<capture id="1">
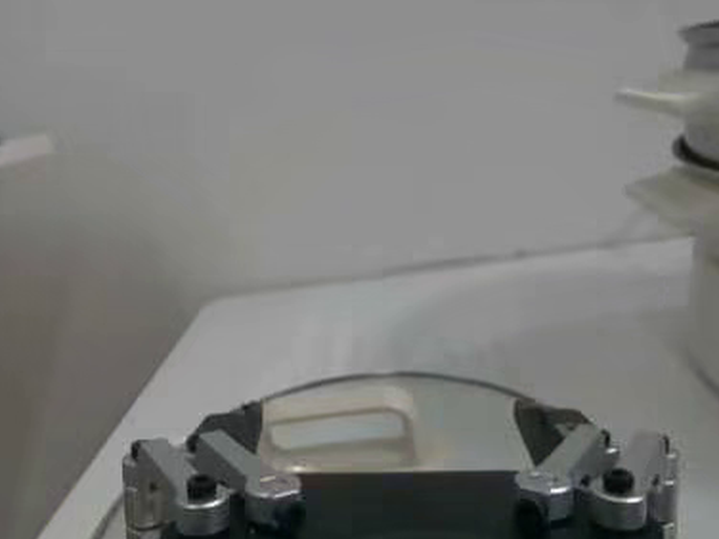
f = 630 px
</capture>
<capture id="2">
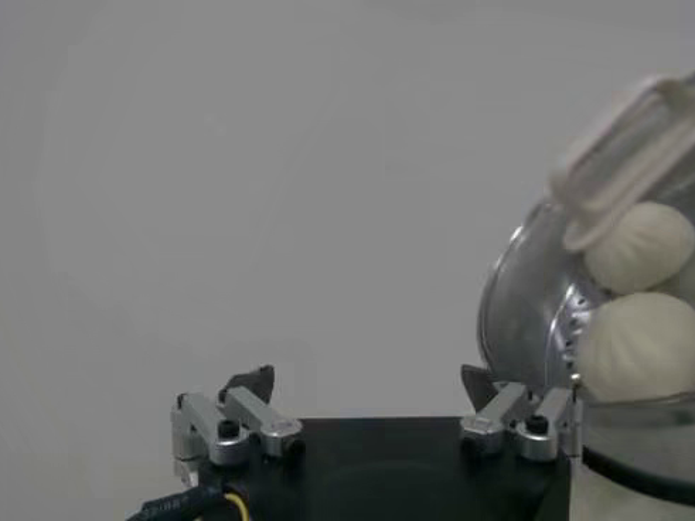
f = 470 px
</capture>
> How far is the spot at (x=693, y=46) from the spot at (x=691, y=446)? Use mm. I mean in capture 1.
225
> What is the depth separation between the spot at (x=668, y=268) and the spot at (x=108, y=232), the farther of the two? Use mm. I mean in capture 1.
119
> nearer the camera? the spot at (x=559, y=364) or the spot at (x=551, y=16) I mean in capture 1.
spot at (x=559, y=364)
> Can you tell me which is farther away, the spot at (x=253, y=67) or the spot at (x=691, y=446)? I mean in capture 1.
spot at (x=253, y=67)
